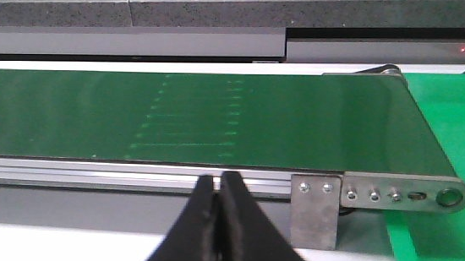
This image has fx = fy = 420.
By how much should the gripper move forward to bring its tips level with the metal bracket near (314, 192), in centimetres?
15.3
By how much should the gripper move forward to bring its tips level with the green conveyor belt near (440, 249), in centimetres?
15.3
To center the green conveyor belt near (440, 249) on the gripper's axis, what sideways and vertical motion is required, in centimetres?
right: 16.2 and down: 14.7
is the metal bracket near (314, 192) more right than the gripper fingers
Yes
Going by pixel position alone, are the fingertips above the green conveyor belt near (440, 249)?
Yes
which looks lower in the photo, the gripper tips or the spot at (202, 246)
The spot at (202, 246)
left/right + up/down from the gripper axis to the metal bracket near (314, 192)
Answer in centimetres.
right: 6.6 and down: 9.9
